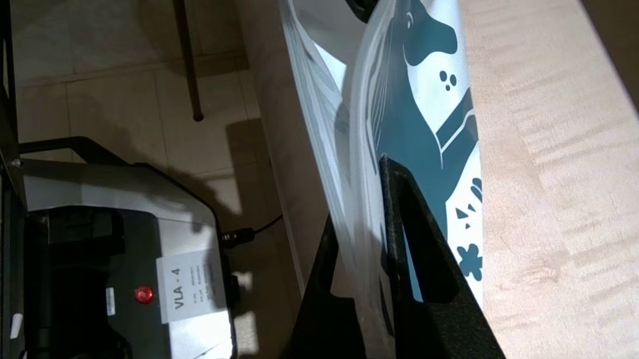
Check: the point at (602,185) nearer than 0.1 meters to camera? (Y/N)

N

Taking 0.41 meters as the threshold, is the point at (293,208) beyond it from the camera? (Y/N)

N

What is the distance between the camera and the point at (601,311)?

0.201 meters

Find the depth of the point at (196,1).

1.182 meters

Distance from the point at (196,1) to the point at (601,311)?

1.224 meters

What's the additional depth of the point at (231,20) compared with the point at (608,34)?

0.904 meters

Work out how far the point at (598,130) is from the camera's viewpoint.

0.237 meters

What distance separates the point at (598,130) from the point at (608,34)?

0.073 meters

